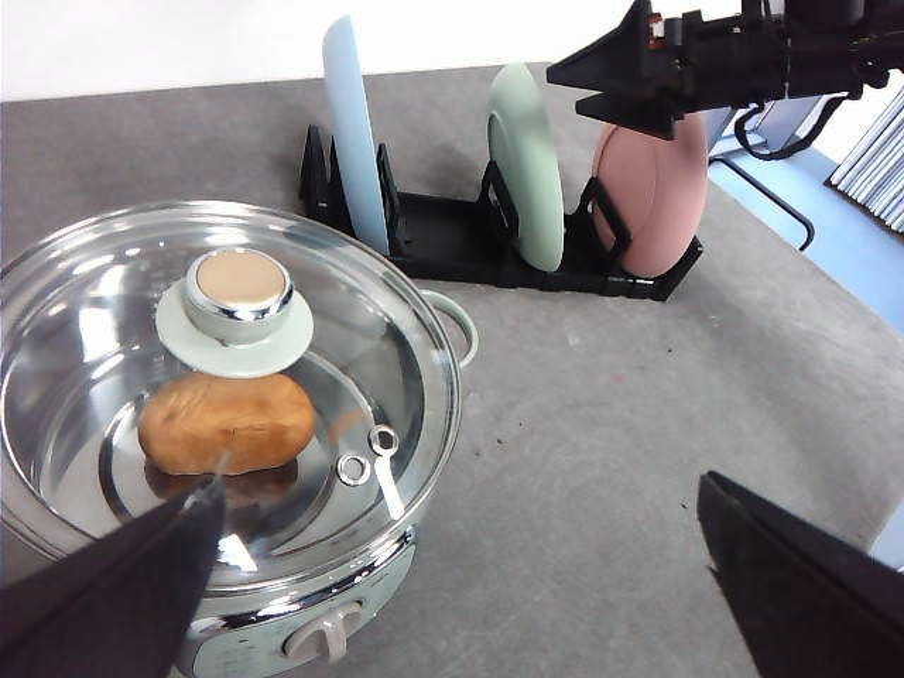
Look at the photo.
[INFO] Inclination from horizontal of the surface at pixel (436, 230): 1°
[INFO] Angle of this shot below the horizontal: 44°
